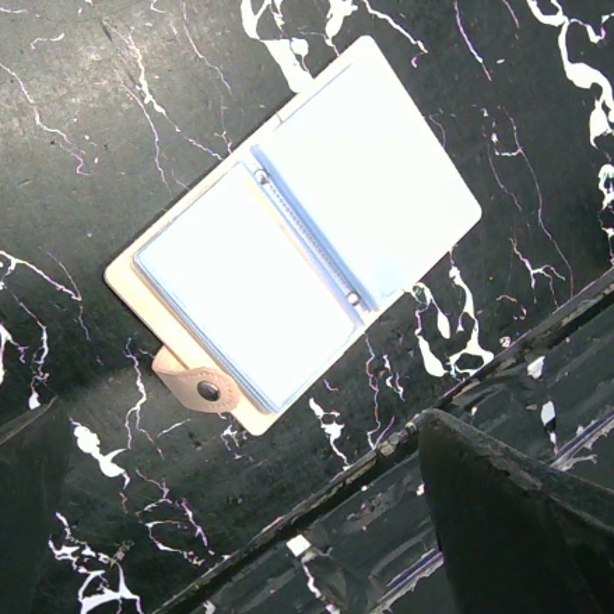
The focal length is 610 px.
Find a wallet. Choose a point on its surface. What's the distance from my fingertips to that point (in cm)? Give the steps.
Where the fingertips would meet: pixel (239, 413), depth ~ 14.9 cm
Wallet: pixel (327, 213), depth ~ 27.0 cm
Forward = object depth - fingertip depth = 27.0 - 14.9 = 12.1 cm
Right of the fingertips ~ 3.7 cm
Down from the fingertips ~ -7.5 cm
Total distance = sqrt(forward**2 + right**2 + down**2) = sqrt(12.1**2 + 3.7**2 + (-7.5)**2) = 14.7 cm
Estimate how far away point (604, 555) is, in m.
0.071
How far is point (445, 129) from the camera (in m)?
0.290
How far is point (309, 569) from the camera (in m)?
0.313
